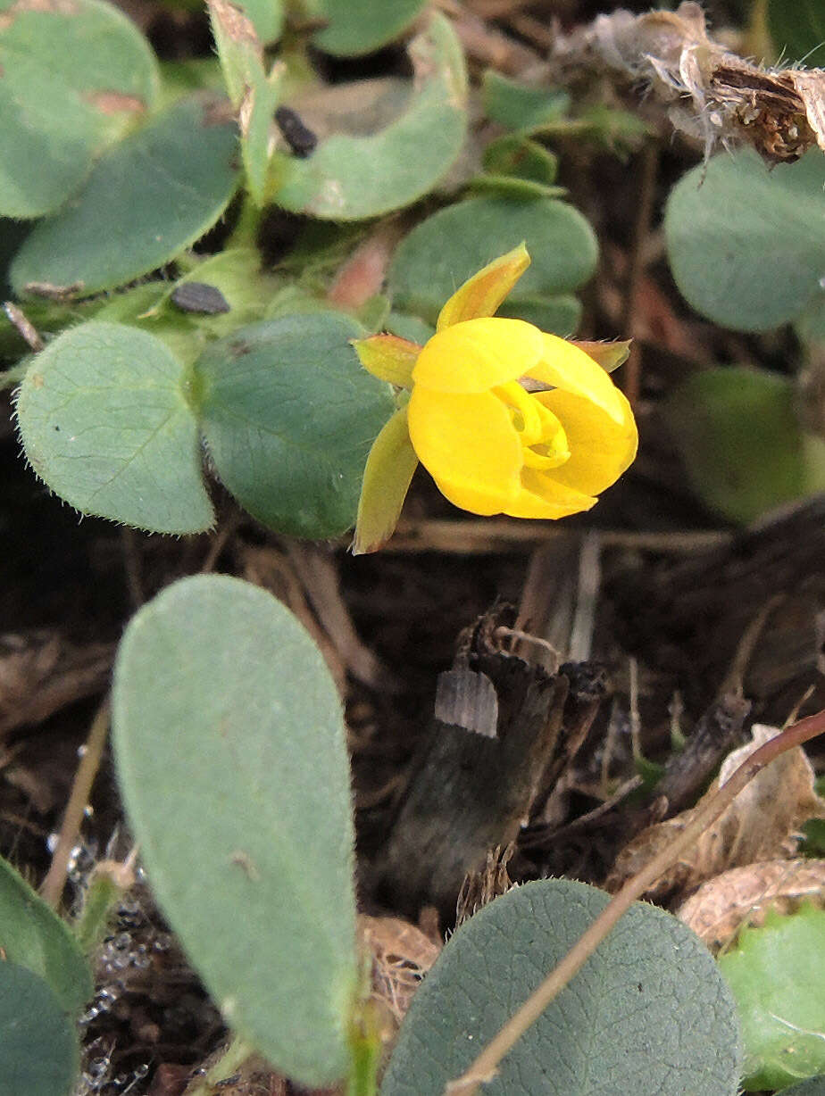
Camera distance of the brown stick at [76, 807]? 7.0 cm
Based on this photo, what's the distance between the spot at pixel [242, 655] and the dry brown leaf at [396, 961]? 2.0 cm
How far away does the dry brown leaf at [396, 961] sit from the point where this was shot? 6.4 cm
How far away does the green leaf at [244, 812] sit from the point where this was shot? 4.8 cm
Compare the spot at pixel [391, 603] with the spot at pixel [242, 655]: which one is closer to the camera? the spot at pixel [242, 655]
What's the spatial distance between the brown stick at [76, 807] and the yellow flower at [494, 413]? 2.5 cm
I need the actual distance from the green leaf at [244, 812] to the spot at pixel [167, 211], not the on-screen one. 3.1 cm
